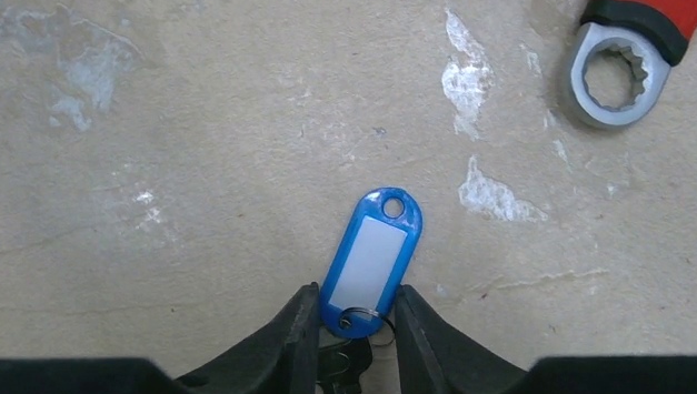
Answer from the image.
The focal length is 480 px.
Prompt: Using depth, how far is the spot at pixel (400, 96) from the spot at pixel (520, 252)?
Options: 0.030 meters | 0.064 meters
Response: 0.064 meters

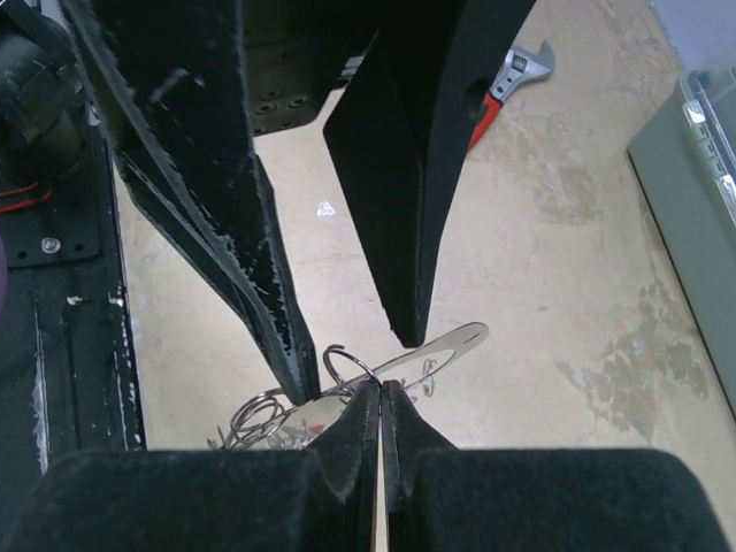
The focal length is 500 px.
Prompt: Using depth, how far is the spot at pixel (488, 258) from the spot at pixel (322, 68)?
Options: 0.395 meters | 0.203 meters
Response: 0.395 meters

